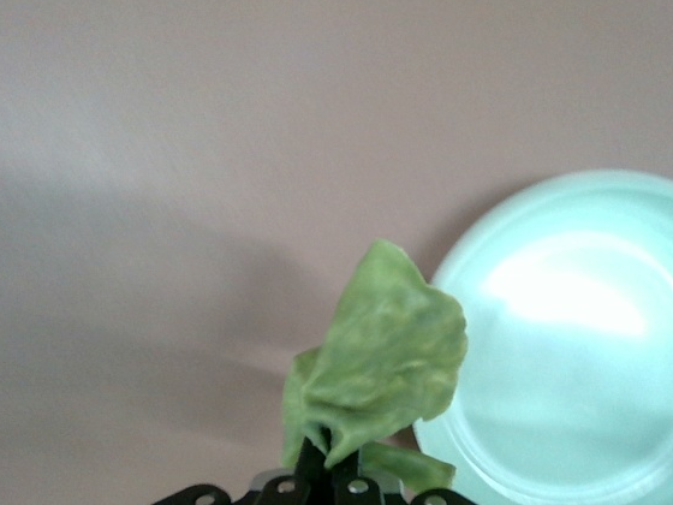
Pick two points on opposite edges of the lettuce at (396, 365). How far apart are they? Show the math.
Physical size ≈ 5.6 cm
Edges: (297, 356), (459, 372)
Size in pixels = √((459 − 297)² + (372 − 356)²) = 163 px
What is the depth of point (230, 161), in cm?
23.4
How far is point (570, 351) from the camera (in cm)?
24.8
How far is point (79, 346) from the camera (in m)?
0.236
